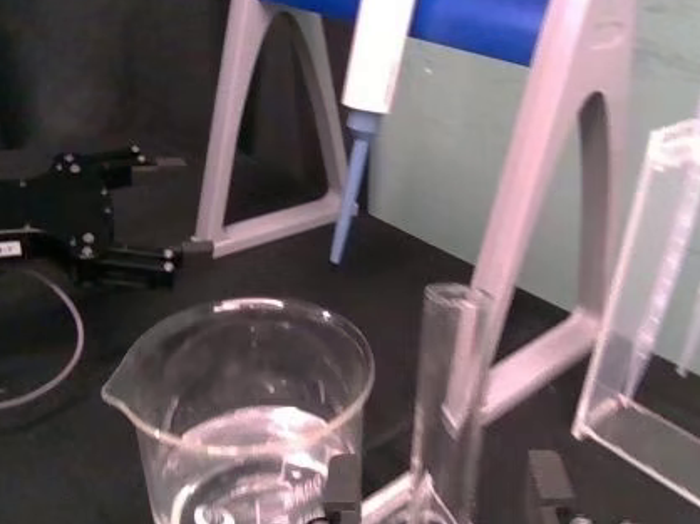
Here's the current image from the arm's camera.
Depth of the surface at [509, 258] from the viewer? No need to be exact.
14 inches

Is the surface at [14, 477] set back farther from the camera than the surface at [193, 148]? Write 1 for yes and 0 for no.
0

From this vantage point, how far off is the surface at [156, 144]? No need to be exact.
32 inches

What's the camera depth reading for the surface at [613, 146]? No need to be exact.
15 inches

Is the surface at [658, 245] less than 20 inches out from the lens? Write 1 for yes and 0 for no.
1

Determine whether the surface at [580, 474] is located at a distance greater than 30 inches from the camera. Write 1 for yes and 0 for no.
0

